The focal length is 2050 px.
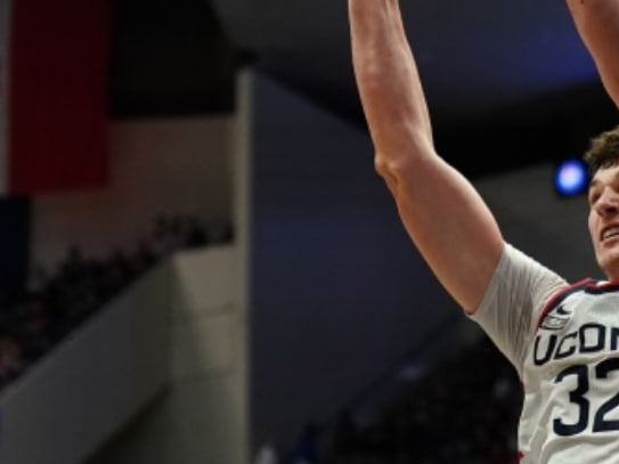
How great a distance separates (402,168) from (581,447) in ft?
2.34

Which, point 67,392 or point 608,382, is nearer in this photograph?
point 608,382

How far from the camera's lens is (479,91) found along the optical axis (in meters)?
25.4

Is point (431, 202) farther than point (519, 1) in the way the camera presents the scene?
No

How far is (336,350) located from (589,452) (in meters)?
21.8

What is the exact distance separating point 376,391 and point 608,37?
870 inches

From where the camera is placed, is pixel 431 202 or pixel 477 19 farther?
pixel 477 19

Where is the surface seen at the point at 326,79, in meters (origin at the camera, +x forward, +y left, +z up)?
(25.40, -0.21, 1.90)

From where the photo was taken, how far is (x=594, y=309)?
3.98m

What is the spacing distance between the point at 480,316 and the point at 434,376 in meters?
21.6

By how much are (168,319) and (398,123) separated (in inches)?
834

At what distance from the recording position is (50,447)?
23610mm

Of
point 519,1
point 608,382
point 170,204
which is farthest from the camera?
point 170,204

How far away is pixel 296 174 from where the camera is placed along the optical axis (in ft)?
82.3

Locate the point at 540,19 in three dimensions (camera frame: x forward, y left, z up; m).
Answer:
(22.91, -2.60, 2.39)

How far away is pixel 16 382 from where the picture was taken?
23.2 meters

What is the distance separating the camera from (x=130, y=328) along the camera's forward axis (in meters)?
24.8

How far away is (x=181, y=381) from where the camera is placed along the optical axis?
2520 cm

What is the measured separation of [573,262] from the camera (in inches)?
964

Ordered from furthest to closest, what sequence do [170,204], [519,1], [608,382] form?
[170,204]
[519,1]
[608,382]

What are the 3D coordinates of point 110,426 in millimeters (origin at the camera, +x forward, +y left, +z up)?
(24567, 2375, -2324)

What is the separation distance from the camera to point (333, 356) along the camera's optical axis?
25.5m

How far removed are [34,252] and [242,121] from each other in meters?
3.83
